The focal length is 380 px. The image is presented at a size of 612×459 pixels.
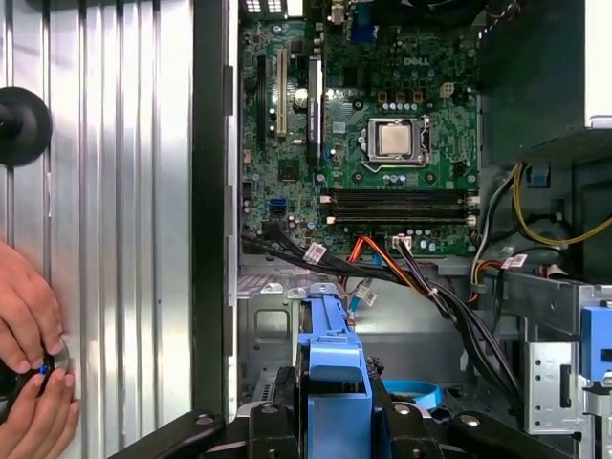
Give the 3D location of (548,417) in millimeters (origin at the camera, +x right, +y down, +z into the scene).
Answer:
(160, 121, 246)

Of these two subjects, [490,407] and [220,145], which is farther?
[490,407]

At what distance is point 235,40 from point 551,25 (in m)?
0.239

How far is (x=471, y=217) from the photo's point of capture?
37.8 cm

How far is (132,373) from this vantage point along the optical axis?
41.1 cm

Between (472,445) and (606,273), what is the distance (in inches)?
13.87

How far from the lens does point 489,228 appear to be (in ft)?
1.282

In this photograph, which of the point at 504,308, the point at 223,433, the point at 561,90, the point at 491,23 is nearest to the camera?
the point at 223,433

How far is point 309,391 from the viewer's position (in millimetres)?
127

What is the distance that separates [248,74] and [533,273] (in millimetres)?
341

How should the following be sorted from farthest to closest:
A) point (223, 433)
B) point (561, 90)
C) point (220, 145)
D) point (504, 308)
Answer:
1. point (504, 308)
2. point (561, 90)
3. point (220, 145)
4. point (223, 433)

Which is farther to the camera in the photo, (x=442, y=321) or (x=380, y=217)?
(x=442, y=321)

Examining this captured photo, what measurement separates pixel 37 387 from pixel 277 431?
1.293 ft

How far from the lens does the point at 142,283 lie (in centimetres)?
41.0

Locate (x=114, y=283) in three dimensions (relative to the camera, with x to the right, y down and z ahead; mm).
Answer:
(-209, 54, 410)

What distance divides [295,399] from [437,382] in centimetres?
33.8

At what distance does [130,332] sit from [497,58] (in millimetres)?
472

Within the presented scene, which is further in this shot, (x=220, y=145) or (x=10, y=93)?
(x=10, y=93)

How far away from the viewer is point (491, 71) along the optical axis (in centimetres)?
37.8

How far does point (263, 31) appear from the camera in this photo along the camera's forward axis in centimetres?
39.2

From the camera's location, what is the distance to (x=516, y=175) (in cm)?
37.8

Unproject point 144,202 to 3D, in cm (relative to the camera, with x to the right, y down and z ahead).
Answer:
(-17.5, -3.4, 41.0)

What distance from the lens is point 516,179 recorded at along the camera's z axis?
1.230 feet
